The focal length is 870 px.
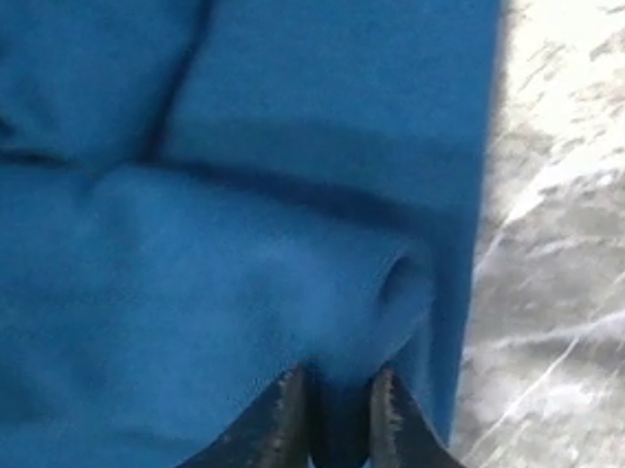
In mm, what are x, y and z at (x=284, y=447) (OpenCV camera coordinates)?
(-4, 28, 112)

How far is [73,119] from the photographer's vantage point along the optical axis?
0.168 meters

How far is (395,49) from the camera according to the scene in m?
0.161

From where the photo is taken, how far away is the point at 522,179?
0.167 m

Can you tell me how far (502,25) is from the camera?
15.8cm

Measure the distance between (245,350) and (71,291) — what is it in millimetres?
35

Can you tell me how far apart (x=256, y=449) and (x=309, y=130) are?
0.261 ft

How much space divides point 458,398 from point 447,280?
0.031m

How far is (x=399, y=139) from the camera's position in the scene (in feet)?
0.544

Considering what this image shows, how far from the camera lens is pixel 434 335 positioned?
0.176m

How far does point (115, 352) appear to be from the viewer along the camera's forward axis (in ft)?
0.528

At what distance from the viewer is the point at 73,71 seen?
16.6 centimetres

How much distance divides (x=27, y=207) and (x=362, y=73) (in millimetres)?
67

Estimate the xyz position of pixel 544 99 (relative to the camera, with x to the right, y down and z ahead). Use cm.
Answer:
(4.4, -2.5, 16.1)

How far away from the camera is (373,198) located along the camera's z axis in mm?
169

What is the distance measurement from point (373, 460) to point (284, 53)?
88 millimetres

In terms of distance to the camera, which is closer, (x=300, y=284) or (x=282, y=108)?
(x=300, y=284)

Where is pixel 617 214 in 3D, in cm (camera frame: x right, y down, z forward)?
(5.9, -0.4, 16.4)

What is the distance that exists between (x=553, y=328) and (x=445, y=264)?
27 mm

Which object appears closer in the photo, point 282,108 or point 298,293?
point 298,293
